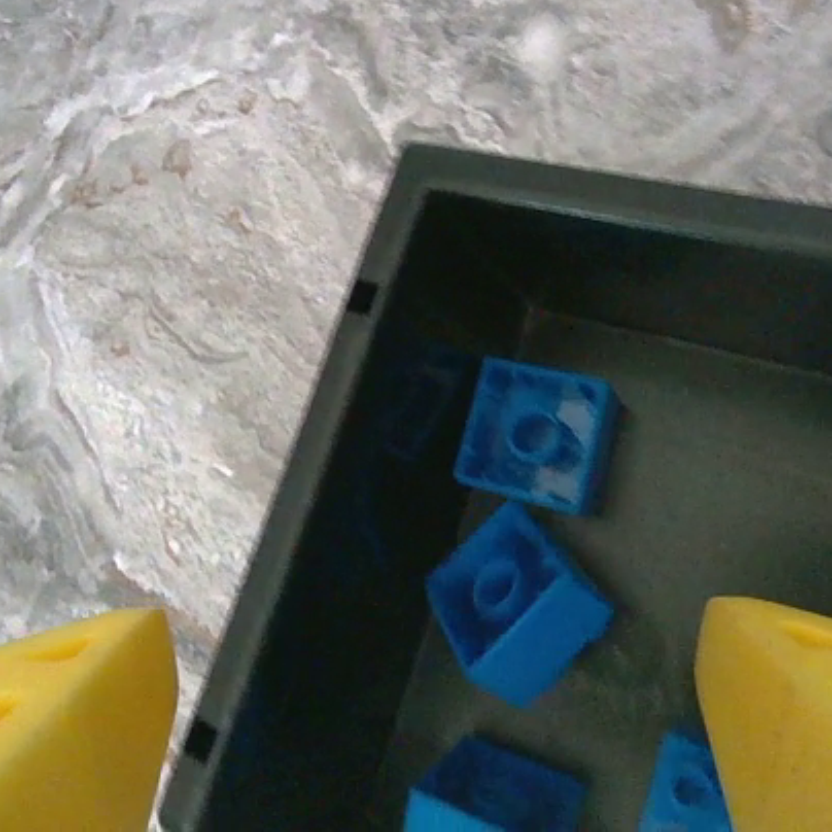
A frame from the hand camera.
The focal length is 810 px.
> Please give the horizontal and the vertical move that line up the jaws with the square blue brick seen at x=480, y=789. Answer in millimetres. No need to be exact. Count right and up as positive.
11, -92
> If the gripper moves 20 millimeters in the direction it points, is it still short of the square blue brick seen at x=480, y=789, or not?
Yes
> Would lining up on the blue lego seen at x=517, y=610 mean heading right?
Yes
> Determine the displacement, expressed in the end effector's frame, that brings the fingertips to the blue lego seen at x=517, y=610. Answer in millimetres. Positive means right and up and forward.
20, -64, 71
